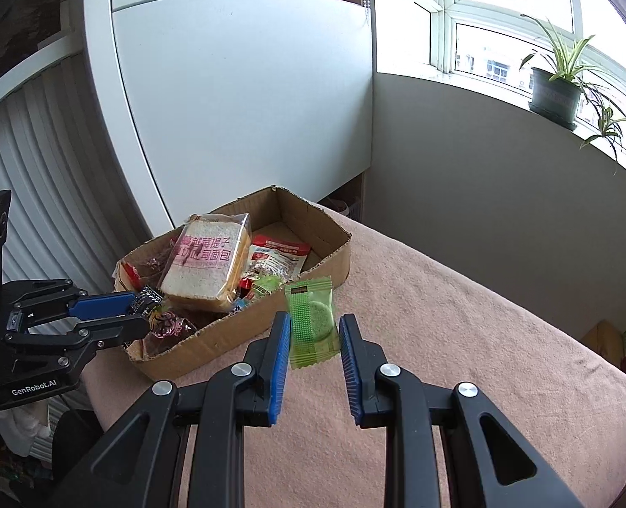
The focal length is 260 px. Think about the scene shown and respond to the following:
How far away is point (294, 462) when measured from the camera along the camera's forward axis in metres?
0.166

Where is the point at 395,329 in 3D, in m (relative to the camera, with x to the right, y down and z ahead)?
(0.087, 0.079, 0.258)

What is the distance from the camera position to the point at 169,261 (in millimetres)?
258

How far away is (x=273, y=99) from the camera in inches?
16.53

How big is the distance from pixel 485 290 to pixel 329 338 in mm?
264

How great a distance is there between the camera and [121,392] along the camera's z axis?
0.659 ft

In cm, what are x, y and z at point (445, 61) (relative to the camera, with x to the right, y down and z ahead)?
(66.0, -96.2, 90.3)

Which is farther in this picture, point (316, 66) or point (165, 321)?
point (316, 66)

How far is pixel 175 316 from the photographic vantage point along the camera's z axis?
9.34 inches

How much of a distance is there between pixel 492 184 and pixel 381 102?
0.382m

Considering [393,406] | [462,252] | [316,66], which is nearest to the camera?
[393,406]

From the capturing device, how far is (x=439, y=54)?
2.910 ft

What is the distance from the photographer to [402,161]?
70.9 cm

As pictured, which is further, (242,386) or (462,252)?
(462,252)

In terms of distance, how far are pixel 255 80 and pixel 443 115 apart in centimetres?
47.2

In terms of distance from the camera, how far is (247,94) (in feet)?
1.229

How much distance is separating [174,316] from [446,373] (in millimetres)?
281

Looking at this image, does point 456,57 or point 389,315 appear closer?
point 389,315

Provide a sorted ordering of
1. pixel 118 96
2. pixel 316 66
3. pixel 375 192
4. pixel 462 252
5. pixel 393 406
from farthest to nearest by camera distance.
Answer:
pixel 375 192
pixel 462 252
pixel 316 66
pixel 118 96
pixel 393 406

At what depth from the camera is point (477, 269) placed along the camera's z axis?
2.339 ft

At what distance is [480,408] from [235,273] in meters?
0.248

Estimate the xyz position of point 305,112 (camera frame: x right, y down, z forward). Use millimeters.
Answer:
(-15, -300, 496)

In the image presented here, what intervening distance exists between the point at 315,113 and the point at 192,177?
30.7 cm
